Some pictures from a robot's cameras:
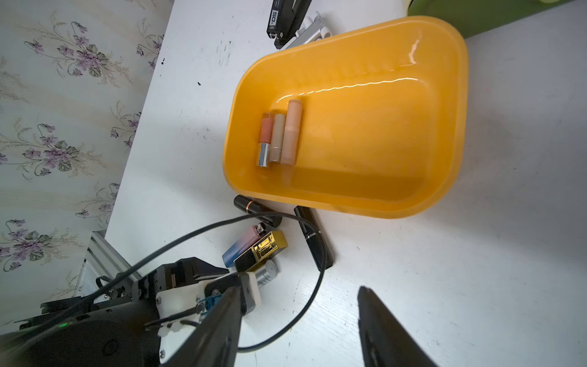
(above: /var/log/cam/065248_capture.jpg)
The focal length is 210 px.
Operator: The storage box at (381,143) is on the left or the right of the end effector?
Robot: right
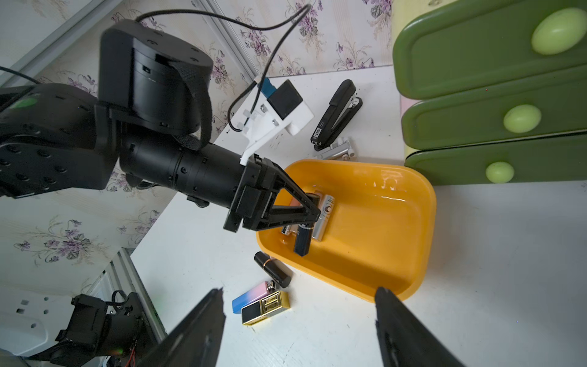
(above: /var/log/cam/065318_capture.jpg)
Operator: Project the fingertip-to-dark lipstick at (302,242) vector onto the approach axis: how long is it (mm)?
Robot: 142 mm
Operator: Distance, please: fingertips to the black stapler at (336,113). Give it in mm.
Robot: 396 mm
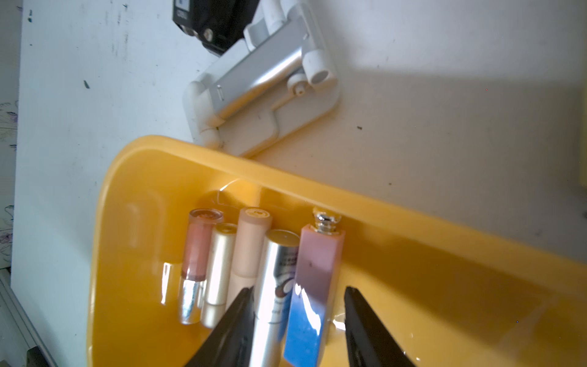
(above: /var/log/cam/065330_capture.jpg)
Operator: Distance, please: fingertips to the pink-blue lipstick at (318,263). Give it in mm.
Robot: 18 mm
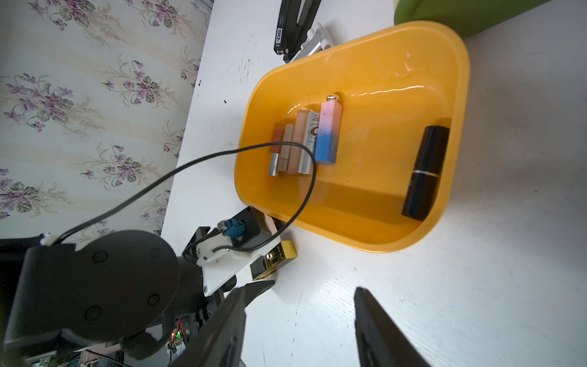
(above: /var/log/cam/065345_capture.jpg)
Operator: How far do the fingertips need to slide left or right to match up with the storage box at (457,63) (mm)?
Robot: right by 106 mm
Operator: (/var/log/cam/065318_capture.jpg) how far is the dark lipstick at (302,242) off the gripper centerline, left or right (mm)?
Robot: right by 7 mm
